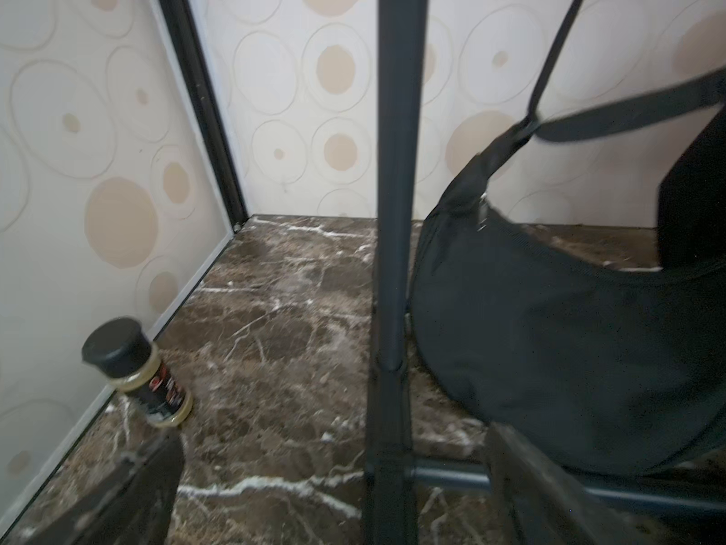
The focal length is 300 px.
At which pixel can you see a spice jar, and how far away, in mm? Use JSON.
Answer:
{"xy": [139, 373], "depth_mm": 223}

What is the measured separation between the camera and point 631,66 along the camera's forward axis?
41.6 centimetres

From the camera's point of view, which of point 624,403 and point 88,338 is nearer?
point 88,338

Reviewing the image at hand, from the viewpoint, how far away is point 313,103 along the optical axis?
47.3cm

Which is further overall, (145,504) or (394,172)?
(394,172)

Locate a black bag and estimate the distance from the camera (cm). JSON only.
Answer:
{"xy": [563, 330], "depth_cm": 28.4}

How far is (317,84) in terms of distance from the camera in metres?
0.46

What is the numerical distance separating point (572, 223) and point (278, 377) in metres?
0.52

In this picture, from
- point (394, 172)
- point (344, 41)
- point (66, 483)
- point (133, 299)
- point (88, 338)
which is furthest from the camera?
point (344, 41)

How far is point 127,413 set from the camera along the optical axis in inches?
10.86

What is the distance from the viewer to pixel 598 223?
0.54 metres

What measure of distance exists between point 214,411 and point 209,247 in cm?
33.4

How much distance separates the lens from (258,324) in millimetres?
360

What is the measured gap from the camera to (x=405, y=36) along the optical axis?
0.379ft

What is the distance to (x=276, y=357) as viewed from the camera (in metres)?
0.32

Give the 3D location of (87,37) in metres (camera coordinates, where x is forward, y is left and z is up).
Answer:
(0.299, 0.297, 0.236)

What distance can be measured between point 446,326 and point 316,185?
1.194 ft

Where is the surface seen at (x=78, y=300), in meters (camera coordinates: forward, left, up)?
(0.303, 0.311, -0.028)

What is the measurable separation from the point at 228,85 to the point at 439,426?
1.742 ft
